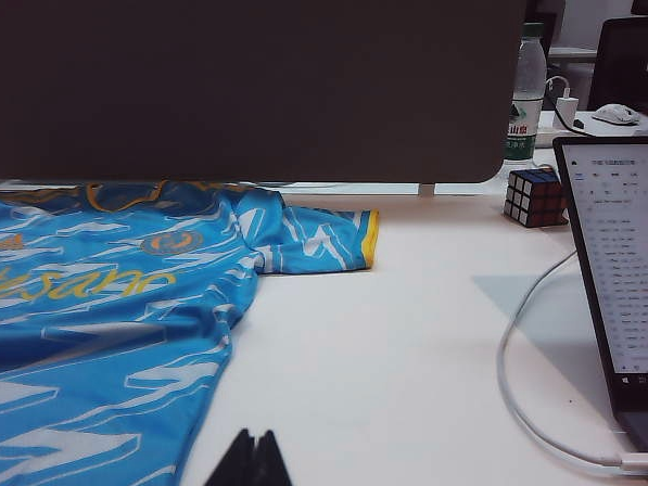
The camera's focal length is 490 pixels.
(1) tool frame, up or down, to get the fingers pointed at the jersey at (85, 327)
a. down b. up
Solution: a
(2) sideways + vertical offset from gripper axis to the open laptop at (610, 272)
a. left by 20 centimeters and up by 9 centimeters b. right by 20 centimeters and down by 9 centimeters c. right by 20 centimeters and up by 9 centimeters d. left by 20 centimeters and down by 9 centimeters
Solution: b
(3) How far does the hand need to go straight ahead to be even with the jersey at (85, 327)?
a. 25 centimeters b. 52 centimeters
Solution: a
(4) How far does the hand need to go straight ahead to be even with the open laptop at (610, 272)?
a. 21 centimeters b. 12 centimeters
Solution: a
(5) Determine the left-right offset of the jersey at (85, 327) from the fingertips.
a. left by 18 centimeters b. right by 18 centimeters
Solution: a
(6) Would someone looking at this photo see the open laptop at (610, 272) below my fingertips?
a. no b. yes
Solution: a
